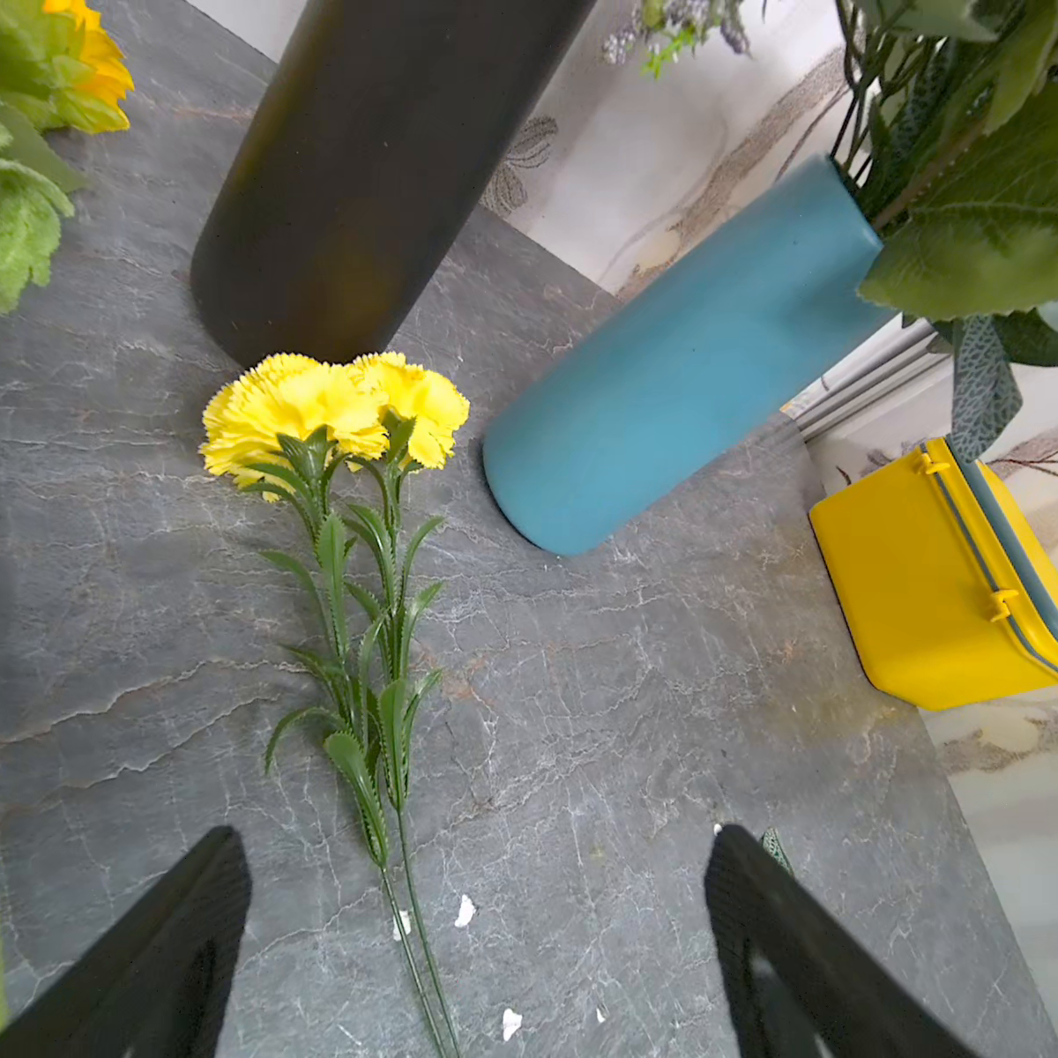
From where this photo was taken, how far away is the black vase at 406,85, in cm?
19.2
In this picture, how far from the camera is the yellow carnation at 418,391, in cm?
24.1
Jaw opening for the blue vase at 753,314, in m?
0.080
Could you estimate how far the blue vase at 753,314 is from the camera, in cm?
24.3
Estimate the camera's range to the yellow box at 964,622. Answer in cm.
52.1
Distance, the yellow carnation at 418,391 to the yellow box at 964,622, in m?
0.552
